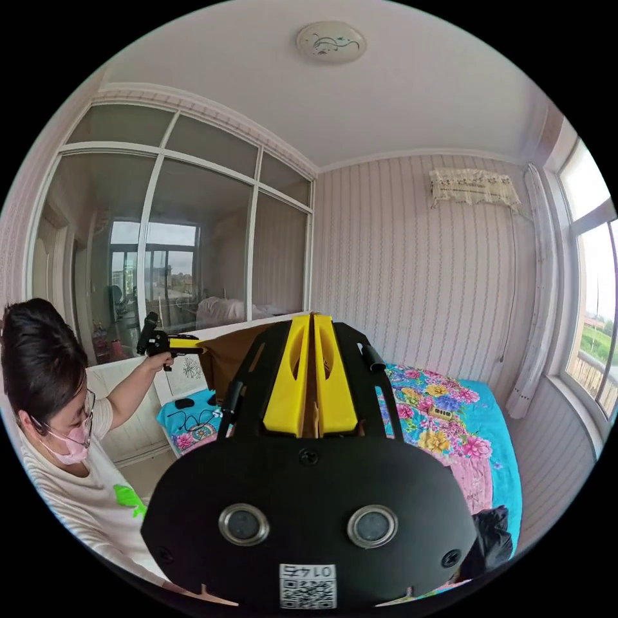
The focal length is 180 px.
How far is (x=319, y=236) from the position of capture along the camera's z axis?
257.0cm

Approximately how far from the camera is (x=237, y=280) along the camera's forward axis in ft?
6.046

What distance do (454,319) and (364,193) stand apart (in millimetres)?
2027

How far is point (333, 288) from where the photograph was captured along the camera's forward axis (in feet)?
8.381

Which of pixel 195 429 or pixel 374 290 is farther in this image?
pixel 374 290

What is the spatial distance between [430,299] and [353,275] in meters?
1.055

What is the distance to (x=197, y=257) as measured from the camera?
1376mm

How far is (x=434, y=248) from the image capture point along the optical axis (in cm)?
175.1

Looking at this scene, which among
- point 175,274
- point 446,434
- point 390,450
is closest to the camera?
point 390,450

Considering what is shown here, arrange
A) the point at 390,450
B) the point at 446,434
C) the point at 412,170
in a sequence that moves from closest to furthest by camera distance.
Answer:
the point at 390,450, the point at 446,434, the point at 412,170

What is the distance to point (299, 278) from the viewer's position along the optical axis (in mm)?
2806

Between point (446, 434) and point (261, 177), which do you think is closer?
point (446, 434)

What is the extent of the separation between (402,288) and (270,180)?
82.89 inches

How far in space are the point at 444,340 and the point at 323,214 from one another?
243.1cm

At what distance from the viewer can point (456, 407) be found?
1202 mm

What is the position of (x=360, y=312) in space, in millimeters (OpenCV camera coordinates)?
(704, -46, 2384)

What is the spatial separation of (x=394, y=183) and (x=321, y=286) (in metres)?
1.815

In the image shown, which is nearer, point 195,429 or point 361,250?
point 195,429

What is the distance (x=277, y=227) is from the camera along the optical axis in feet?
7.225

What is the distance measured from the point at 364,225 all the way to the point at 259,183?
1.430 meters

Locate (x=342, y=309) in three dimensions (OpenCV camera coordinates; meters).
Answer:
(0.479, -0.094, 2.521)

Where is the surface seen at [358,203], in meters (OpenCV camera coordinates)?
(0.701, -1.553, 2.162)

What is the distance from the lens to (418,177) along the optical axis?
163.2 centimetres
